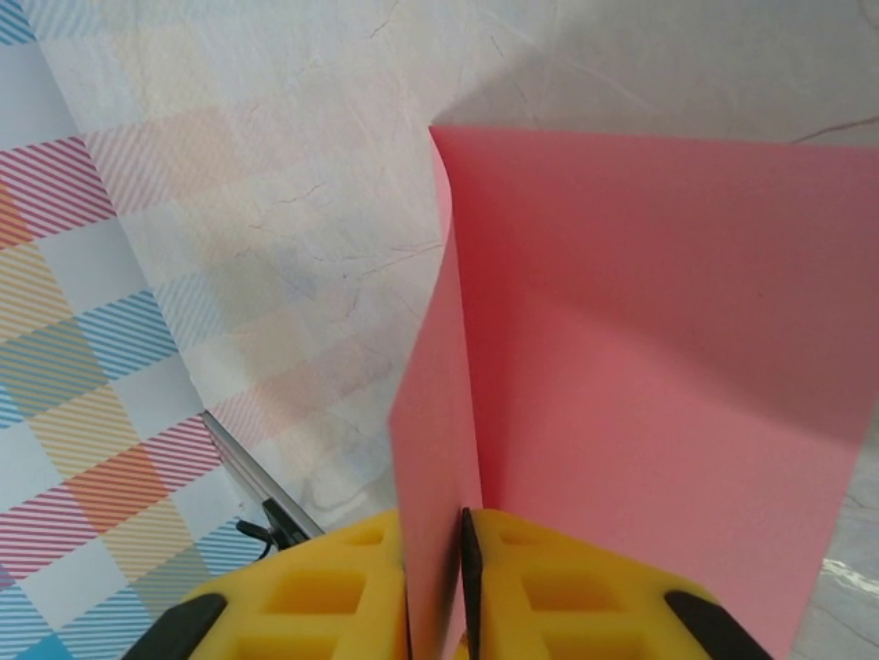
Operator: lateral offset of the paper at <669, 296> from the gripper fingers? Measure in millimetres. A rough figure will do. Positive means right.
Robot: +41
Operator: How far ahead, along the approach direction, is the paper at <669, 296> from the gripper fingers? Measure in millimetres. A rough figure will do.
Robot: 23
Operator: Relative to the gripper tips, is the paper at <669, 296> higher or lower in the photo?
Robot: higher
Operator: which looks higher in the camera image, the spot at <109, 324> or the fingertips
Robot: the spot at <109, 324>
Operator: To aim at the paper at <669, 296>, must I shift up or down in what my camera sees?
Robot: up
